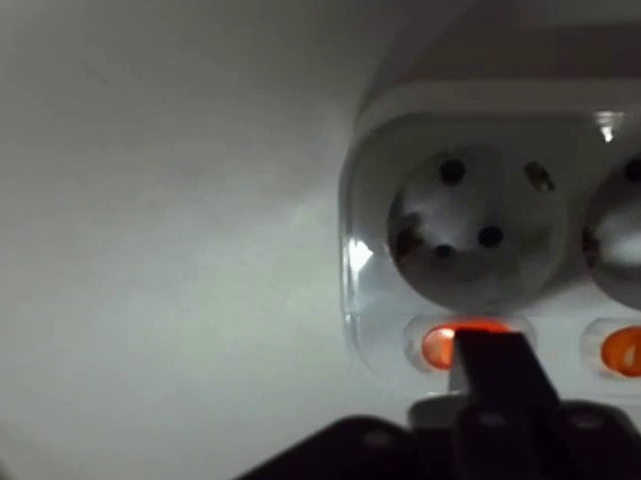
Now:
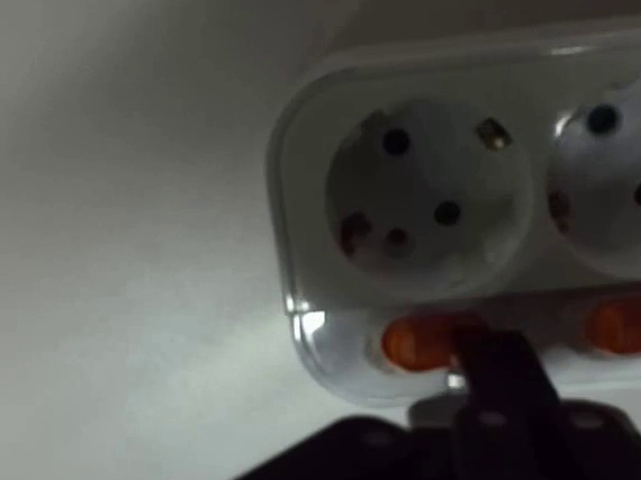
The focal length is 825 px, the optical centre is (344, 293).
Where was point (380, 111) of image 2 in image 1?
[445, 151]
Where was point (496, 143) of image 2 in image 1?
[541, 186]
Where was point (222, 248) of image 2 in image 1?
[284, 237]
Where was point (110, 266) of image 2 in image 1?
[184, 242]
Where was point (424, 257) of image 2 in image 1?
[465, 271]
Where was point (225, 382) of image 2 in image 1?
[272, 352]
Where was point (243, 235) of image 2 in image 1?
[304, 227]
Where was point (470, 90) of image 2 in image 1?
[525, 138]
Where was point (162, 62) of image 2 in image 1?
[251, 69]
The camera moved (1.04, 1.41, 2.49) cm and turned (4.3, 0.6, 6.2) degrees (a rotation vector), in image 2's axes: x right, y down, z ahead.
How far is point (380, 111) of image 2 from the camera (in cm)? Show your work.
In image 1: (445, 151)
Lens distortion: small
Corrected for the turn = (445, 151) rotated by (-4.3, -0.6, -6.2) degrees = (423, 205)
Disparity in y = 205 − 111 = 94 px
Pixels from centre = 205 − 293 = -88 px
Depth = (focal length × move down − pixels from centre × move ahead) / disparity = (825 × 1.41 − (-88) × 2.49) / 94 = (1163.25 − (-219.12)) / 94 = 1382.37 / 94 = 14.7 cm
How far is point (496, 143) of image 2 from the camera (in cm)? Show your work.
In image 1: (541, 186)
Lens distortion: small
Corrected for the turn = (541, 186) rotated by (-4.3, -0.6, -6.2) degrees = (521, 229)
Disparity in y = 229 − 143 = 86 px
Pixels from centre = 229 − 293 = -64 px
Depth = (focal length × move down − pixels from centre × move ahead) / disparity = (825 × 1.41 − (-64) × 2.49) / 86 = (1163.25 − (-159.36)) / 86 = 1322.61 / 86 = 15.4 cm
